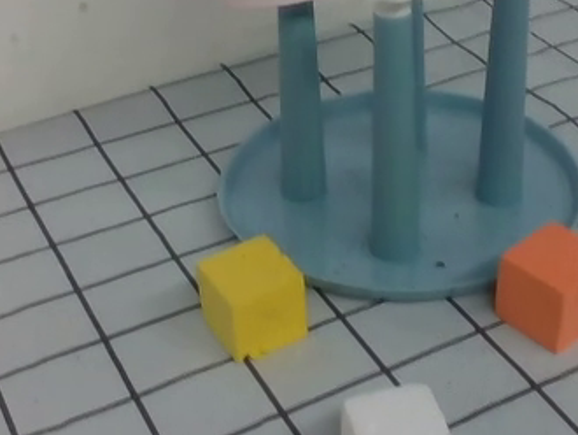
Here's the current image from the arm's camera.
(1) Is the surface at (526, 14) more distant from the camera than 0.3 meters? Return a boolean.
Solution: True
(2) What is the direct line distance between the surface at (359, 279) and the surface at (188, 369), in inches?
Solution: ~3.5 inches.
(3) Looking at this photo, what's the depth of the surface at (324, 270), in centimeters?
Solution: ~50.2 centimeters.
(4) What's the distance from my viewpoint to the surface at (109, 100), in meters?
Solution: ~0.688 meters.
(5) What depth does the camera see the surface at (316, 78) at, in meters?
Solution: ~0.521 meters.
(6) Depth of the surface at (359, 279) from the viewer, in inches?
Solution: ~19.4 inches.
